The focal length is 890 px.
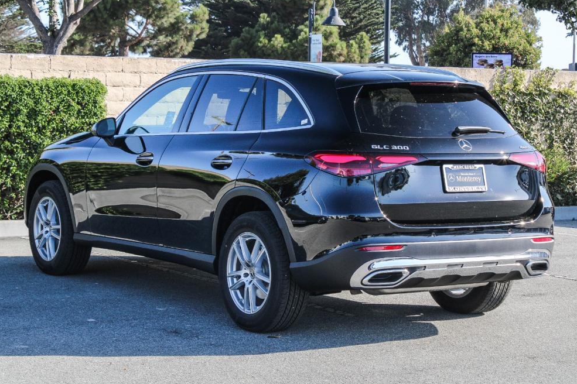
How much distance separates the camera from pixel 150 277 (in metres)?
7.94

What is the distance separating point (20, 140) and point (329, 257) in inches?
286

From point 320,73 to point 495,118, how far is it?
1.17 metres

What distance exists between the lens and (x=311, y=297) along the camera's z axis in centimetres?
712

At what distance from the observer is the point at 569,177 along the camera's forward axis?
49.3 ft

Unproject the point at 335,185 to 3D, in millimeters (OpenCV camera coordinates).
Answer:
(268, -39, 5097)

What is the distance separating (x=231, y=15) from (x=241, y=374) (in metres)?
52.8

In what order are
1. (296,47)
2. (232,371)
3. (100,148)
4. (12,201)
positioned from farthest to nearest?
(296,47) > (12,201) > (100,148) > (232,371)

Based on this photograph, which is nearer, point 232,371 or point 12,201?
point 232,371

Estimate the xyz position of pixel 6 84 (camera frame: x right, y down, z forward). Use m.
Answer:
(-3.54, -1.35, 11.15)

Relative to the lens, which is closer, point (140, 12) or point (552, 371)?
point (552, 371)

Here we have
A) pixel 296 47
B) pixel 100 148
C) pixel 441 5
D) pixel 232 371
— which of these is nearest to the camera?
pixel 232 371

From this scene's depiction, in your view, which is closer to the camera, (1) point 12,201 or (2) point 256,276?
(2) point 256,276

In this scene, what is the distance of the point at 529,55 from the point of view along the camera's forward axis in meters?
38.8

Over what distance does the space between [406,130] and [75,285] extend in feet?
11.2

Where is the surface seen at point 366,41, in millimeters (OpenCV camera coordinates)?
(4557, -8757, 51623)

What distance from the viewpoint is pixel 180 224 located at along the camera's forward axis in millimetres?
6326

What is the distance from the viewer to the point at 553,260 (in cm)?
930

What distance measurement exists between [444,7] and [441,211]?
72.5 meters

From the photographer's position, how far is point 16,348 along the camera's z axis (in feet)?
17.3

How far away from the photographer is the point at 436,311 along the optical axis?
261 inches

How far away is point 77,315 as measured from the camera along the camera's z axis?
244 inches

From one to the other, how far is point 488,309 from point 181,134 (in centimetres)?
255
